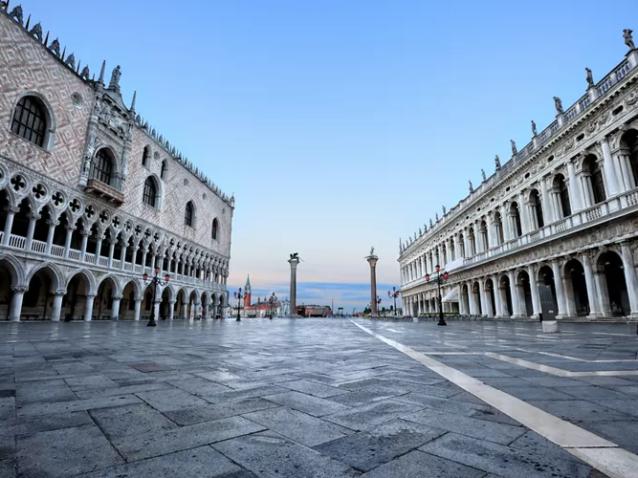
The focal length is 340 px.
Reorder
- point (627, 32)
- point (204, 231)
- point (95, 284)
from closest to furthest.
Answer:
point (627, 32), point (95, 284), point (204, 231)

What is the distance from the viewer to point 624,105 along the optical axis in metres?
16.4

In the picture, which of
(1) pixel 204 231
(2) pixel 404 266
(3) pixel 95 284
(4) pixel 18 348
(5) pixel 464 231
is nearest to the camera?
(4) pixel 18 348

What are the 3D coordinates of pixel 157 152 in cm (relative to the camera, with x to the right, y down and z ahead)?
(-1645, -887, 3600)

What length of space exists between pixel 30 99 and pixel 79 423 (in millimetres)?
29085

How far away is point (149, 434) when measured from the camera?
2072 millimetres

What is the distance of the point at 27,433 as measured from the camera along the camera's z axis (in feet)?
6.85

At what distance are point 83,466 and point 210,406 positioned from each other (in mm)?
1119

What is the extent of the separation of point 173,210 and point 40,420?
38.6m

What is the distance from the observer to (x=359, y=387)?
10.9ft

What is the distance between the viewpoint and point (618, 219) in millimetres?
15923

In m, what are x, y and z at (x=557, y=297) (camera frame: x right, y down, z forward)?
(14.79, 3.64, 20.45)

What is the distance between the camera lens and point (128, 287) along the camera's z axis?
34324 mm

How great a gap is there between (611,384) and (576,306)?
23065mm

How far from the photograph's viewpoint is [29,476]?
59.1 inches

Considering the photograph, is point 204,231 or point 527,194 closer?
point 527,194

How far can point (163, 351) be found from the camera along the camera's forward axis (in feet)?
21.6

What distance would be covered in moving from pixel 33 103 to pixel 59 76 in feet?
9.34

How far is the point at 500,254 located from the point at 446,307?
1474 centimetres

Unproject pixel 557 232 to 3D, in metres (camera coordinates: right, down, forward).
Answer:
(14.59, -0.38, 20.18)

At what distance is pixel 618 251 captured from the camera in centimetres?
1613

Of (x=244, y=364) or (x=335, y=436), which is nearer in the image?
(x=335, y=436)

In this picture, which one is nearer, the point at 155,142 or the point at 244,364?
the point at 244,364
